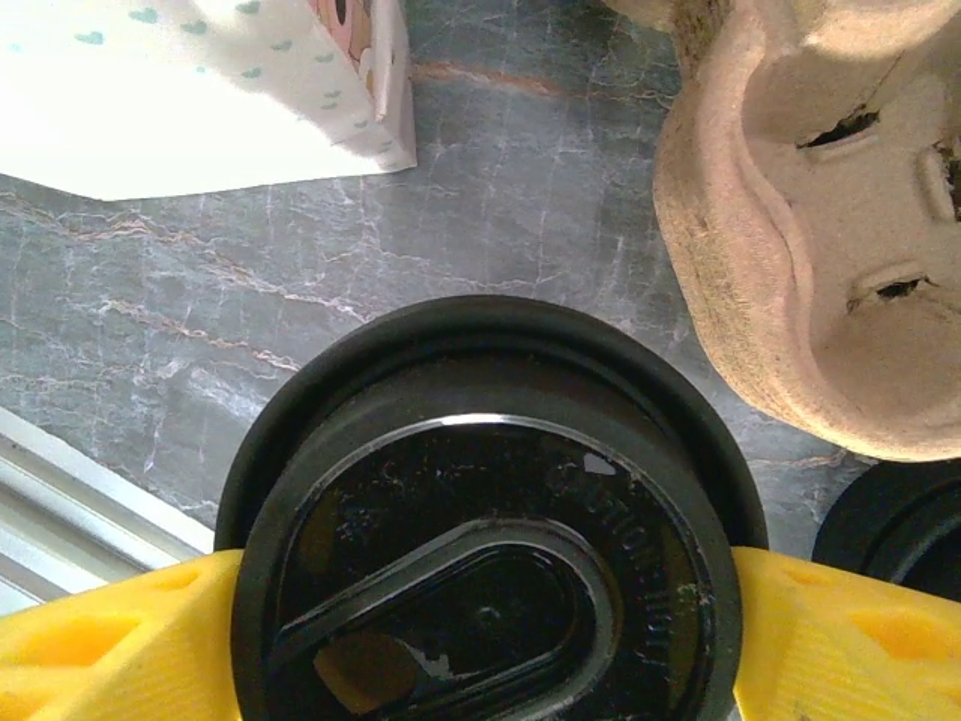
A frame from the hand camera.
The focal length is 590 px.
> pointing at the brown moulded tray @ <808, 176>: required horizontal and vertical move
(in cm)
Right by 8.5 cm, up by 4.8 cm
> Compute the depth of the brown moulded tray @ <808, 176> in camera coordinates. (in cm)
About 15.4 cm
